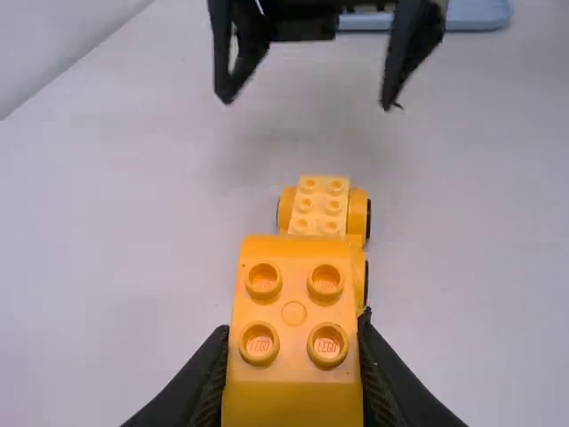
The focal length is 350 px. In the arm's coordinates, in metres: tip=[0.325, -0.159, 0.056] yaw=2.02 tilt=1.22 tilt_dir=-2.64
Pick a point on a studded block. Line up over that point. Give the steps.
Studded block: pixel (295, 308)
Spot straight below the gripper: (293, 342)
Offset right in the image ≈ 0.002 m
Offset up in the image ≈ 0.005 m
Image right, in the arm's axes = (cos(yaw), sin(yaw)) = (cos(2.02), sin(2.02)) = (-0.434, 0.901)
Image up, in the arm's axes = (-sin(yaw), cos(yaw)) = (-0.901, -0.434)
Move = offset right × image right + offset up × image up = 0.002 × (-0.434, 0.901) + 0.005 × (-0.901, -0.434) = (-0.005, 0.000) m
Goal = tip + move = (0.325, -0.159) + (-0.005, 0.000) = (0.320, -0.159) m
Distance to move = √((-0.005)² + 0.000²) = 0.005 m
Already lined up (within 0.02 m)? 0.005 < 0.02, so yes
